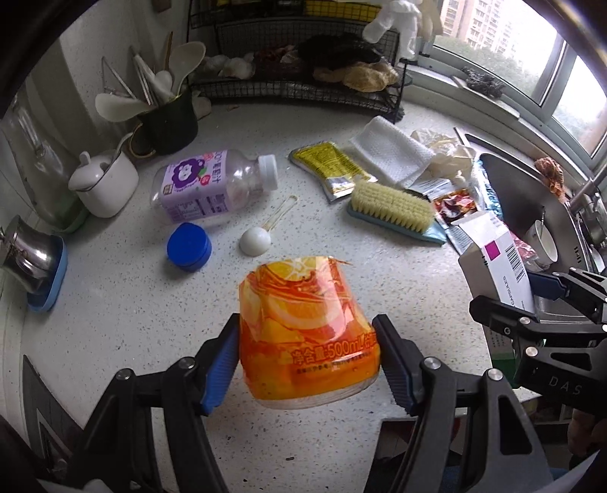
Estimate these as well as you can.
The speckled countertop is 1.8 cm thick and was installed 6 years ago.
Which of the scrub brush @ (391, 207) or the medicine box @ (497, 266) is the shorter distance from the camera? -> medicine box
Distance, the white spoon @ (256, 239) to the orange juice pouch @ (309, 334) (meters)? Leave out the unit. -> 0.150
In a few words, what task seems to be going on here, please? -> Picking up an orange package
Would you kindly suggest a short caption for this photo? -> Gripper at a cluttered kitchen counter
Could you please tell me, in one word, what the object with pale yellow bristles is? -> Brush
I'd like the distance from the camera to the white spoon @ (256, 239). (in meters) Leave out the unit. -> 0.217
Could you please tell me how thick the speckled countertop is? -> The speckled countertop is 1.8 cm thick.
